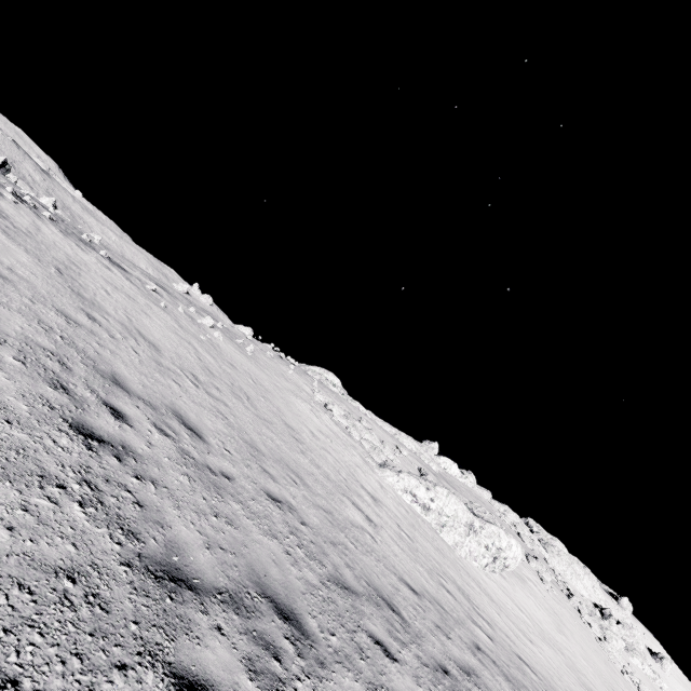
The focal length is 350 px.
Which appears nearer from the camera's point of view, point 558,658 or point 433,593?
point 433,593

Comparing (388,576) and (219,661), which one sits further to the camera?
(388,576)

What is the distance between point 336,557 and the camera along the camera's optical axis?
24.4 ft

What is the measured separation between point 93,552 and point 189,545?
1.28 metres

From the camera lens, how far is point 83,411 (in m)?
4.86

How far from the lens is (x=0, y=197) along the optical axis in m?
11.7

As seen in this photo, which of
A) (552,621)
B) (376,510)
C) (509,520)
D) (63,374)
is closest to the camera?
(63,374)

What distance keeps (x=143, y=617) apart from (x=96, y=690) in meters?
0.71

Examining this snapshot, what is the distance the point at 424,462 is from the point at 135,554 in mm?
33547

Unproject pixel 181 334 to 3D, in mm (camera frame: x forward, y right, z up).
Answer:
(13664, -6469, 448)

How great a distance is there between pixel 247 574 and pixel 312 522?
3723 mm

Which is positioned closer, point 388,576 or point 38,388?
point 38,388

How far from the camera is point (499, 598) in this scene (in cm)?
1861

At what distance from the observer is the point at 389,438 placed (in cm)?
3069

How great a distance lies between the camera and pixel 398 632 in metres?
6.77

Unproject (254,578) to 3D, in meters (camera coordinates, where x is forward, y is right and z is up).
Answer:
(4.65, -1.23, -3.13)

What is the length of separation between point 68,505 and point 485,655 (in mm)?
11818

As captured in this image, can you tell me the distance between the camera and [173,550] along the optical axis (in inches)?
155

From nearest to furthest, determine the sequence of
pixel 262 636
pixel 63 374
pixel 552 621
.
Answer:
pixel 262 636 < pixel 63 374 < pixel 552 621

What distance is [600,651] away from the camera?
28906 mm

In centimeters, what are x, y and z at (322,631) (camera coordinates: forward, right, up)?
(482, -32, -399)

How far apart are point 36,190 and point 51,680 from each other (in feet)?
261

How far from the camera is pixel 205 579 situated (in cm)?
394
